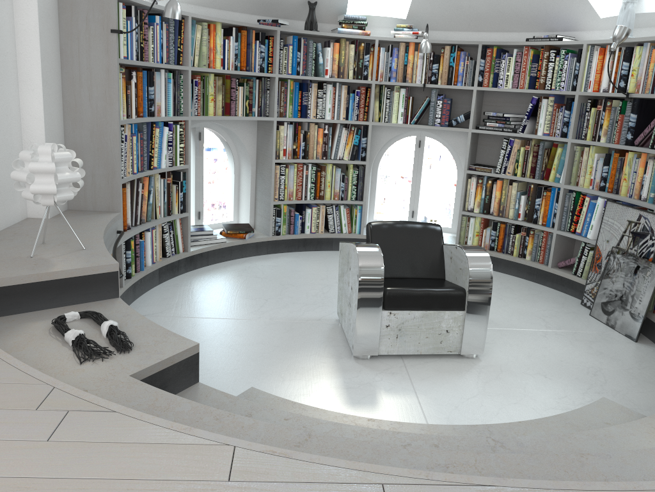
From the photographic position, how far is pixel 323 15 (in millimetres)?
5319

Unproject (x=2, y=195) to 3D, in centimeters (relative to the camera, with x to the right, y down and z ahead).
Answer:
(-178, -19, 311)

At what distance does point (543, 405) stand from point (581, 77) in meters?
2.79

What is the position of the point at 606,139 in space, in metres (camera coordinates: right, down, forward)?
(2.19, -0.70, 4.44)

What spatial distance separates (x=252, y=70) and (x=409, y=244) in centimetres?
223

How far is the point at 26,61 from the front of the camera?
10.5 feet

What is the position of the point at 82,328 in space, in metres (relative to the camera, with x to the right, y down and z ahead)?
(-1.03, 0.41, 2.37)

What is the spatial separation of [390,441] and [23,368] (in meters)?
1.22

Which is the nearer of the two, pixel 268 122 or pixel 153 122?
pixel 153 122

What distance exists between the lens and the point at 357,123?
5.38 metres

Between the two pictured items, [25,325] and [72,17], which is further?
[72,17]

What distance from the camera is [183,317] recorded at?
3842mm

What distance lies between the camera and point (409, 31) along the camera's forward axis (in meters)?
5.24

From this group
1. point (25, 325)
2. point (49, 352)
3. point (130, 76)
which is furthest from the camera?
point (130, 76)

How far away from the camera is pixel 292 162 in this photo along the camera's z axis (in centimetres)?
530

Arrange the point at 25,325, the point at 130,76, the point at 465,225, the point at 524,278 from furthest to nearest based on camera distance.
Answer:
the point at 465,225 → the point at 524,278 → the point at 130,76 → the point at 25,325

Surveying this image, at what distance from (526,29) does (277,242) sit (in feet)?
9.81

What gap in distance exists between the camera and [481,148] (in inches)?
217

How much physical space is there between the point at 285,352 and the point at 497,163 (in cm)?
309

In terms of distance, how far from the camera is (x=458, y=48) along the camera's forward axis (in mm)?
5165

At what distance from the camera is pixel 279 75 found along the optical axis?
504cm

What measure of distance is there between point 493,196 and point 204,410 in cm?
403

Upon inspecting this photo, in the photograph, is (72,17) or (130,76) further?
(130,76)
